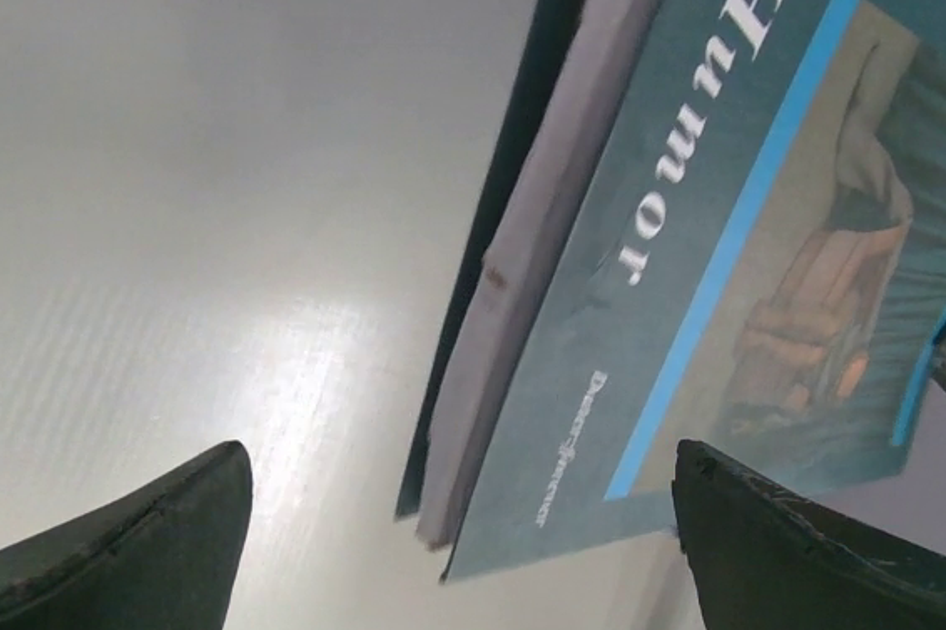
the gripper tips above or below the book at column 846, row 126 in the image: below
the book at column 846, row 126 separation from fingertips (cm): 15
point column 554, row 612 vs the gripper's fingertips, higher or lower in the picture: lower
